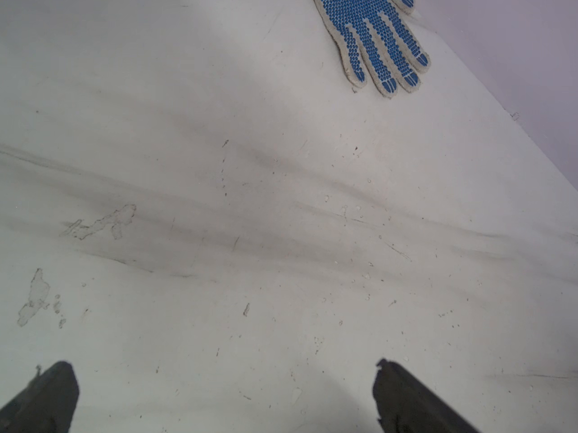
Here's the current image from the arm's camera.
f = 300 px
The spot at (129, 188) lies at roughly 188 mm from the camera.
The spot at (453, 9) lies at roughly 416 mm from the camera.
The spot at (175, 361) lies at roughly 183 mm from the camera.
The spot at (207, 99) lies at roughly 231 mm from the camera.
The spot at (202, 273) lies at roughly 203 mm from the camera.
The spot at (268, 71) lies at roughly 267 mm from the camera.
